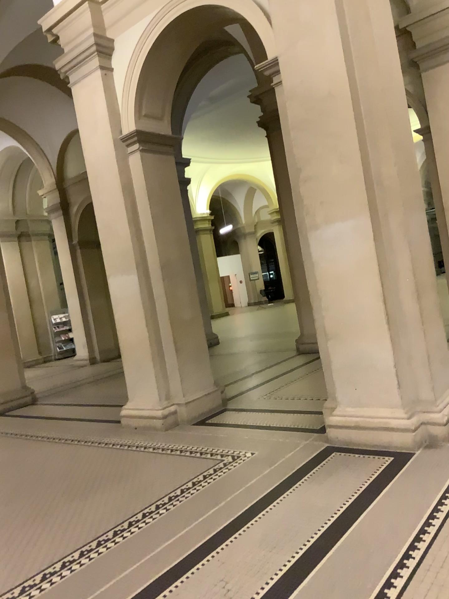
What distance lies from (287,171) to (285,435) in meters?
2.29

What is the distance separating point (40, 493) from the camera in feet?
13.2

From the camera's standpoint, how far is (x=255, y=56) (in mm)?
4332

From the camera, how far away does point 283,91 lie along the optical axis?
4.02m

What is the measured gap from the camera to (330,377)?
4.11 m

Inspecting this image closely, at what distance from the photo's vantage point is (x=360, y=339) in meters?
3.87

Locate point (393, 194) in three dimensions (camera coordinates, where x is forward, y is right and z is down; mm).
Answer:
(3828, 1301, -758)

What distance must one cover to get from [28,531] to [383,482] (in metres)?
2.37

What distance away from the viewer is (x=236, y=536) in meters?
2.82

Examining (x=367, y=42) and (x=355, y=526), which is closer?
(x=355, y=526)

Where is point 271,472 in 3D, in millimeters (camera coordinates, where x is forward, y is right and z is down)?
(3641, 349, 1311)

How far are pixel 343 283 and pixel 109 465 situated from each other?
2.58 meters

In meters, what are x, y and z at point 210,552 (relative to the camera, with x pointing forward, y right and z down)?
(2.70, -0.07, 1.40)

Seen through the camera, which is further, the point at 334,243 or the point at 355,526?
the point at 334,243

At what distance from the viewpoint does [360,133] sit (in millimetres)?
3734

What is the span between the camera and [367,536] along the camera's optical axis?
2.58m

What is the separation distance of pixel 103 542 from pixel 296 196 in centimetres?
291

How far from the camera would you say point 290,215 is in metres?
4.31

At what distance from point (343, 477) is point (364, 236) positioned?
5.67ft

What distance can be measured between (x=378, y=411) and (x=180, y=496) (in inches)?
63.9
